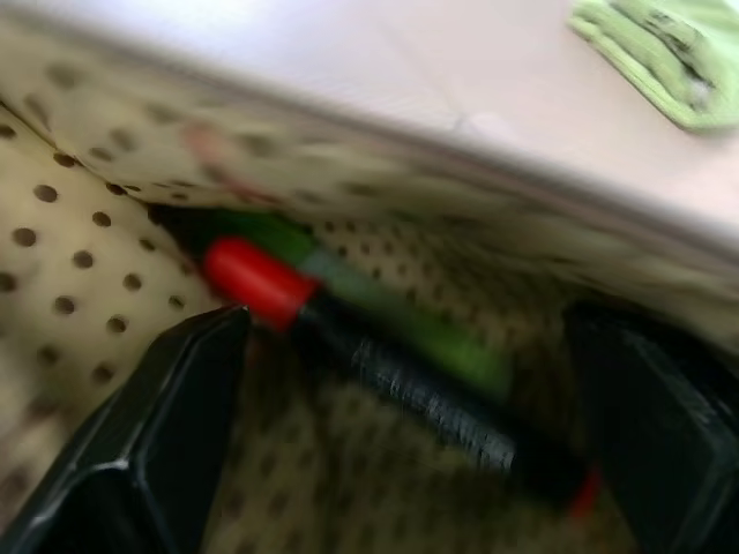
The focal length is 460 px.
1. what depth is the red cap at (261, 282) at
10.7 cm.
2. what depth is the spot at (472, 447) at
9.8 cm.
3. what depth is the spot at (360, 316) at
11.1 cm.
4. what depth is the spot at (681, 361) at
6.6 cm.
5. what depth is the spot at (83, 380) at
7.6 cm.
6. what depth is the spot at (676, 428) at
6.1 cm.
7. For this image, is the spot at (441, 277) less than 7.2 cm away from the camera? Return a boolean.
False
